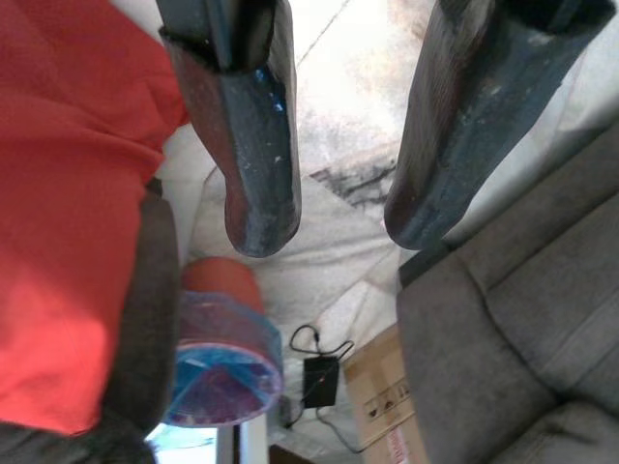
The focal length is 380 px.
Which one is farther, camera-wise: point (62, 93) or point (250, 370)? -> point (250, 370)
What's nearer the camera in this picture, point (428, 354) or point (129, 232)? -> point (129, 232)
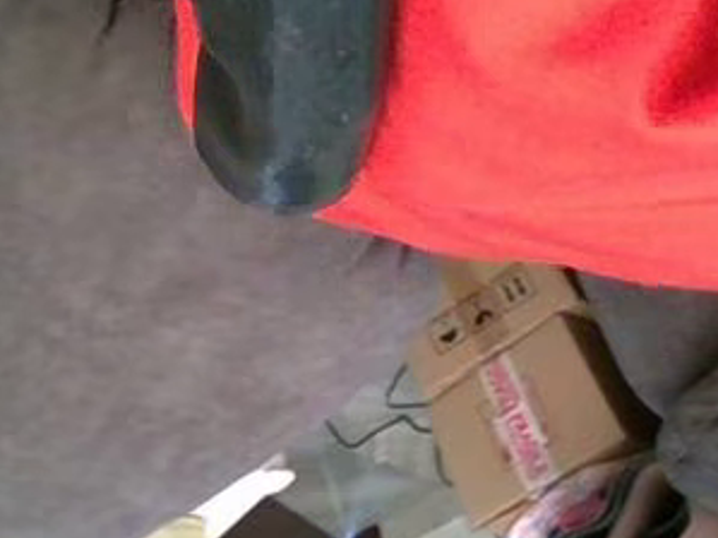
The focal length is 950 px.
Which one is farther, camera-wise: point (707, 142) or point (536, 433)? -> point (536, 433)
What's nearer the camera in this picture, point (42, 94) or point (500, 366)? -> point (42, 94)
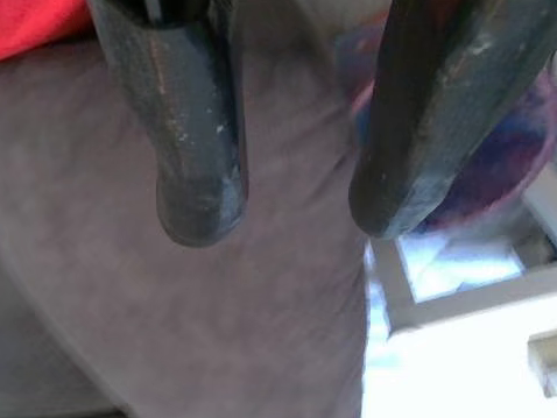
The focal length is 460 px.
Which one is farther, camera-wise: point (268, 112) or point (239, 278)? -> point (239, 278)
What's nearer the camera in this picture, point (491, 300) or point (84, 137)? -> point (84, 137)
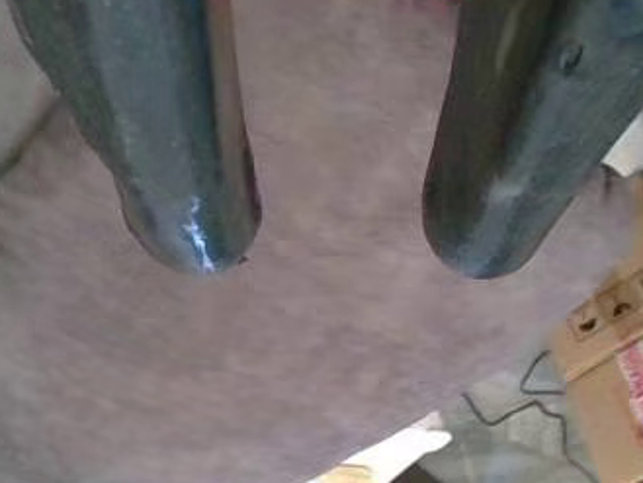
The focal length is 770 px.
Which one is farther, camera-wise: point (415, 104) or point (202, 128)? -> point (415, 104)
What's nearer the camera in this picture, point (106, 110) or point (600, 329)? -> point (106, 110)
